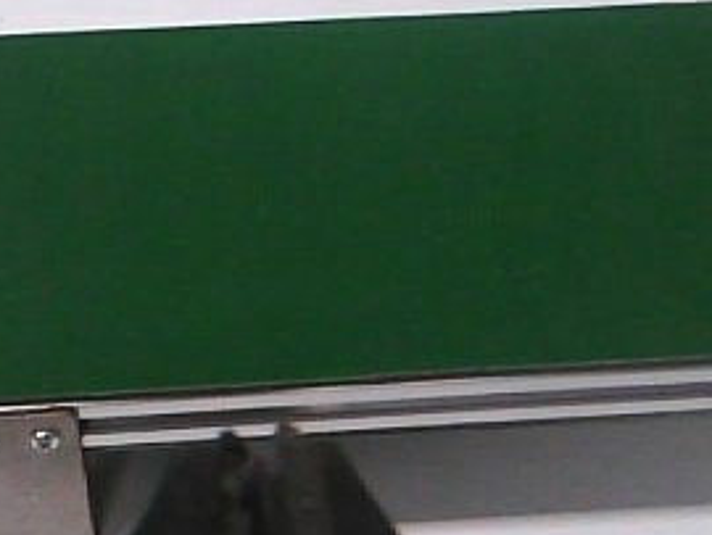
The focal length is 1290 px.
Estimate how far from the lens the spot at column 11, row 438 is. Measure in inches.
Close to 12.8 in.
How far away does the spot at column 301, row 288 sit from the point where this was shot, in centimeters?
Roughly 35.2 cm from the viewpoint.
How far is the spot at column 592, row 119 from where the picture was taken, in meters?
Approximately 0.405 m.
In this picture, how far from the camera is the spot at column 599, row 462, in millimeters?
The camera is 405 mm from the spot at column 599, row 462.
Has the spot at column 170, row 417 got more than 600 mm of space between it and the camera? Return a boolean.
false
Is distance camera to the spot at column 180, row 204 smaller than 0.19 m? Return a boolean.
false
